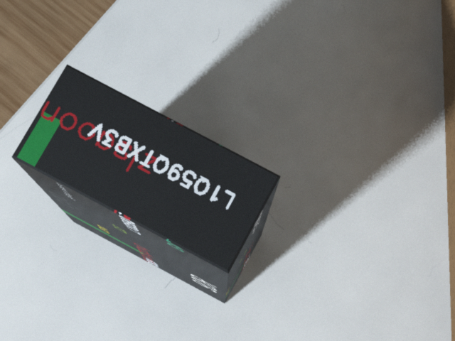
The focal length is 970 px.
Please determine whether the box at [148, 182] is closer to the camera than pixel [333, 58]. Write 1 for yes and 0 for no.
1
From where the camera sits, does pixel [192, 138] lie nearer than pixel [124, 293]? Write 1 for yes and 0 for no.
1
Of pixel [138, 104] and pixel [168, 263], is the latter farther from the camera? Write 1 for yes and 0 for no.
1
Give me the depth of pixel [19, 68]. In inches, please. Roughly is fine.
54 inches.
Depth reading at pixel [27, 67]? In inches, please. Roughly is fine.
54 inches.
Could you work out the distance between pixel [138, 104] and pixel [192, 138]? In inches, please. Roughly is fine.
1 inch.
